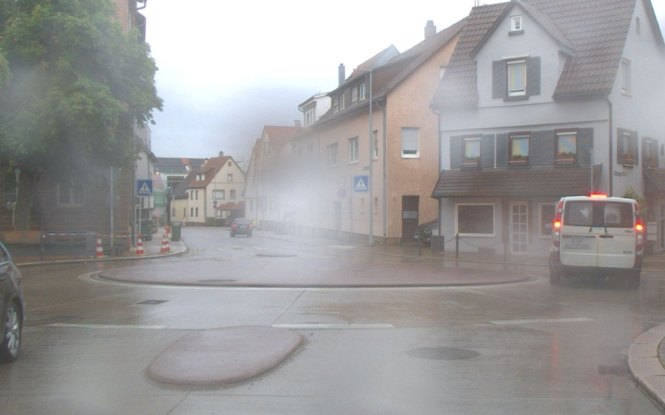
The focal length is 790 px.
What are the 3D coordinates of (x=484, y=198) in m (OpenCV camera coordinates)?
(5.88, -0.33, 30.24)

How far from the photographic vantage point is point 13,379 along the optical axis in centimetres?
806

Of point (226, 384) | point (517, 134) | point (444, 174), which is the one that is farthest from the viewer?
point (444, 174)

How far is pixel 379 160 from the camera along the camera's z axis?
130 ft

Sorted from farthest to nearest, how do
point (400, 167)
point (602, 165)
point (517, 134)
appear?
point (400, 167)
point (517, 134)
point (602, 165)

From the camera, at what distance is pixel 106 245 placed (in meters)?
30.6

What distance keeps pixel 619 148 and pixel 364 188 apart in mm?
13899

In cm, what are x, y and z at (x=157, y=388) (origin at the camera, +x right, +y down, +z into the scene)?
(-149, 148, 691)

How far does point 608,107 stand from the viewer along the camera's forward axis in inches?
1065

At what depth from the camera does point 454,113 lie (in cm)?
3115

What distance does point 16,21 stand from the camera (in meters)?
27.6

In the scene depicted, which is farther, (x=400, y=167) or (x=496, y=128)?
(x=400, y=167)

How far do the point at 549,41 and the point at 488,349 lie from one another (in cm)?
2181

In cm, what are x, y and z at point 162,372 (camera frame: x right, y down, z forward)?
(-153, 142, 729)

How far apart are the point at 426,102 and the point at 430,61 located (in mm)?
2006

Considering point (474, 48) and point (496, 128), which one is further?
point (474, 48)

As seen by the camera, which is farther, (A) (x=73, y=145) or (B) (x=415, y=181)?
(B) (x=415, y=181)

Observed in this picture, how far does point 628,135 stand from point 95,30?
1927cm

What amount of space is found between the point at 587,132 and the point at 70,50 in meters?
19.8

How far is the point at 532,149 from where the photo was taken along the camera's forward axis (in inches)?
1136

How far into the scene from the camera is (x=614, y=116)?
27.3 meters

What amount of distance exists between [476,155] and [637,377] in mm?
23822

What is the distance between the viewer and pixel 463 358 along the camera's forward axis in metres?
8.35
